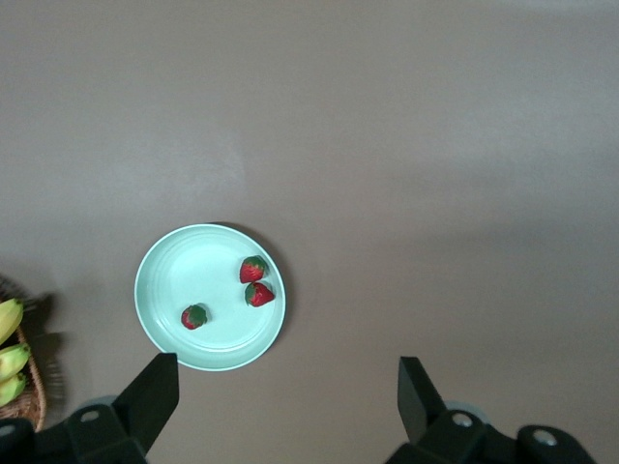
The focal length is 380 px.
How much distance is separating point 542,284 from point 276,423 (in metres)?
0.412

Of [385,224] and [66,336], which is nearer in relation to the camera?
[385,224]

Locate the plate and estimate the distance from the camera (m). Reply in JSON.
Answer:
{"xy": [185, 266], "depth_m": 0.497}

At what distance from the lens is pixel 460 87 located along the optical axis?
1.483 feet

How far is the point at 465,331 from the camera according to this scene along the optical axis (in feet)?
1.645

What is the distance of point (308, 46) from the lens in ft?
1.484

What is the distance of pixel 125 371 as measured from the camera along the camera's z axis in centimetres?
53.3

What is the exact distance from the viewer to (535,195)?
46.9 centimetres

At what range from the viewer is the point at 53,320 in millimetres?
524

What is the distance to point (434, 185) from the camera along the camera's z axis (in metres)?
0.472

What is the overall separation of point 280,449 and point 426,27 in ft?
1.964

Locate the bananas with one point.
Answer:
[9,362]

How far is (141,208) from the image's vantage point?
1.618 feet

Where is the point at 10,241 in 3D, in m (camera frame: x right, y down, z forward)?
(-0.413, 0.007, 0.508)

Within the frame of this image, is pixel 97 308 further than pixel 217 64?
Yes

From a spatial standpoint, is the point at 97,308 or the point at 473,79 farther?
the point at 97,308

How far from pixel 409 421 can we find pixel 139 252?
0.459 m

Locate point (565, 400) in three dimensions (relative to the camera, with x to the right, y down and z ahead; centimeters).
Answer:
(34.8, 22.7, 51.2)

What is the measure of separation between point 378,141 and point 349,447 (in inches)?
16.93
